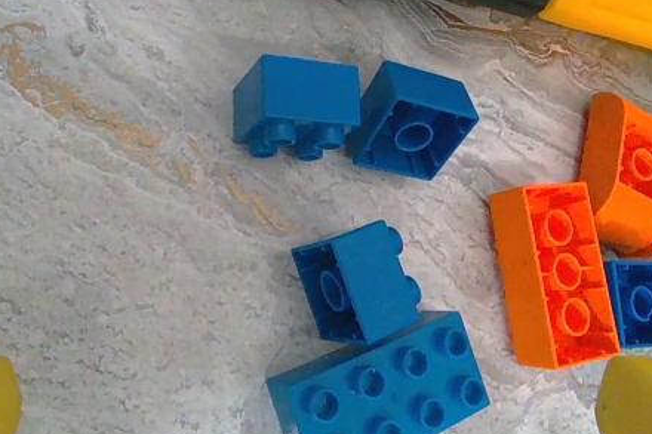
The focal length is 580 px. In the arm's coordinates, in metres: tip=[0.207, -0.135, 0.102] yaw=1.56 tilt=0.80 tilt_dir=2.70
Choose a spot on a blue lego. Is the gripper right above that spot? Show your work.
Blue lego: at (289, 102)
Where the gripper would land: (188, 362)
Offset right in the image ~ 0.019 m
Offset up in the image ~ 0.073 m
Image right, in the arm's axes = (cos(yaw), sin(yaw)) = (cos(1.56), sin(1.56)) = (0.011, 1.000)
Image up, in the arm's axes = (-sin(yaw), cos(yaw)) = (-1.000, 0.011)
Move = offset right * image right + offset up * image up = 0.019 * (0.011, 1.000) + 0.073 * (-1.000, 0.011) = (-0.073, 0.020) m
Goal = tip + move = (0.207, -0.135) + (-0.073, 0.020) = (0.134, -0.115) m
Length of the move = sqrt((-0.073)**2 + 0.020**2) = 0.076 m
Lined up (within 0.02 m)? 0.076 >= 0.02, so no
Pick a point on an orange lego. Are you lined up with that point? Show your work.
Orange lego: at (544, 222)
Where the gripper would land: (188, 362)
Offset right in the image ~ 0.122 m
Offset up in the image ~ 0.046 m
Image right, in the arm's axes = (cos(yaw), sin(yaw)) = (cos(1.56), sin(1.56)) = (0.011, 1.000)
Image up, in the arm's axes = (-sin(yaw), cos(yaw)) = (-1.000, 0.011)
Move = offset right * image right + offset up * image up = 0.122 * (0.011, 1.000) + 0.046 * (-1.000, 0.011) = (-0.045, 0.123) m
Goal = tip + move = (0.207, -0.135) + (-0.045, 0.123) = (0.162, -0.012) m
Length of the move = sqrt((-0.045)**2 + 0.123**2) = 0.131 m
Lined up (within 0.02 m)? 0.131 >= 0.02, so no
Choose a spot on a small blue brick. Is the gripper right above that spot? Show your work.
Small blue brick: at (639, 285)
Where the gripper would land: (188, 362)
Offset right in the image ~ 0.166 m
Offset up in the image ~ 0.025 m
Image right, in the arm's axes = (cos(yaw), sin(yaw)) = (cos(1.56), sin(1.56)) = (0.011, 1.000)
Image up, in the arm's axes = (-sin(yaw), cos(yaw)) = (-1.000, 0.011)
Move = offset right * image right + offset up * image up = 0.166 * (0.011, 1.000) + 0.025 * (-1.000, 0.011) = (-0.023, 0.166) m
Goal = tip + move = (0.207, -0.135) + (-0.023, 0.166) = (0.184, 0.031) m
Length of the move = sqrt((-0.023)**2 + 0.166**2) = 0.168 m
Lined up (within 0.02 m)? 0.168 >= 0.02, so no
